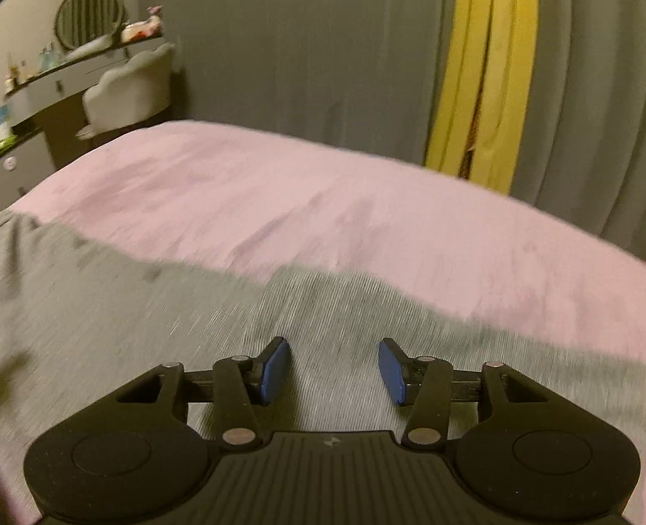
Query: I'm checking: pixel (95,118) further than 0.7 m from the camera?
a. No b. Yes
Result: b
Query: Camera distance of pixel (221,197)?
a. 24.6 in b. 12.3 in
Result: b
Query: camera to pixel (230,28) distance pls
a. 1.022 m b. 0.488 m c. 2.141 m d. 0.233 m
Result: a
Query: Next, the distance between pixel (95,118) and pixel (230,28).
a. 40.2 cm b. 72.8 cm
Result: b
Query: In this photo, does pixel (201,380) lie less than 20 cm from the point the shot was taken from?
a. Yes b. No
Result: a
